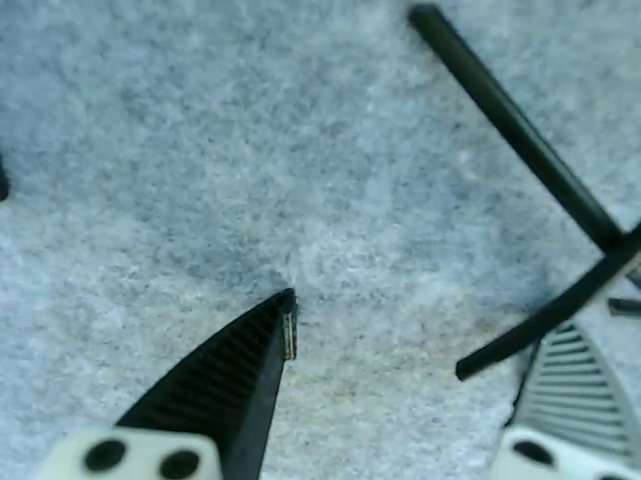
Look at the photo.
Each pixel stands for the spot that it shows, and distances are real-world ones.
1. how far between pixel 538,143 and pixel 330,270
53 mm
2. how far between pixel 35,174 and pixel 200,261
40 mm
3. how far between pixel 183,116 and pixel 593,193
87 mm
4. Range to pixel 593,193?
97 mm
5. 210 mm — is pixel 81,208 closer than that to the camera? Yes or no?
yes
